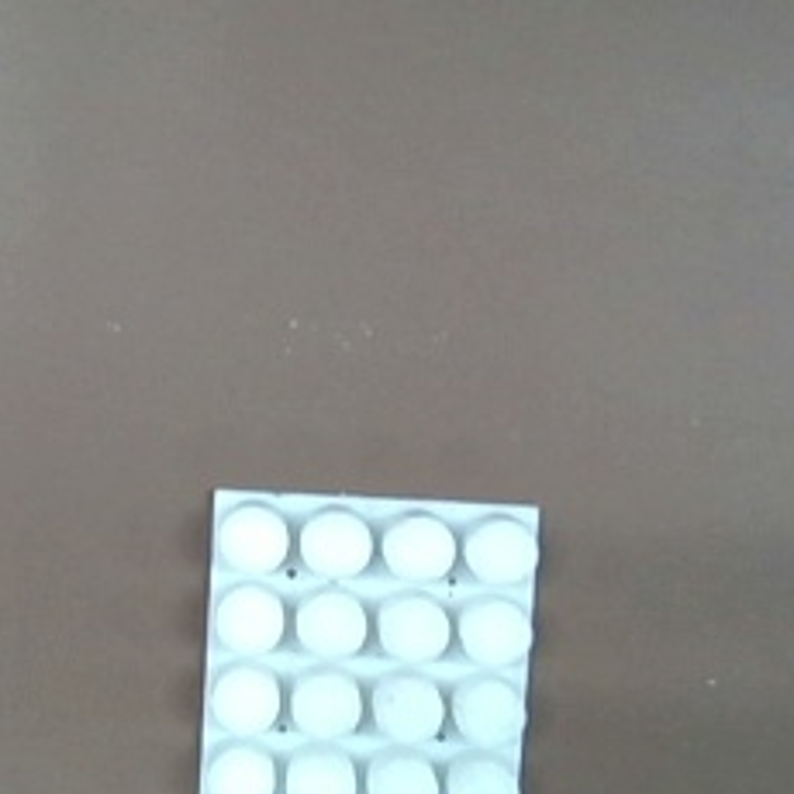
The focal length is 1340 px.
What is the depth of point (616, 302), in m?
0.517
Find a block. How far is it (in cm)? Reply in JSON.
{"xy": [371, 619], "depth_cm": 52.3}
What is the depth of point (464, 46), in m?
0.510
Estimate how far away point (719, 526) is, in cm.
52.4
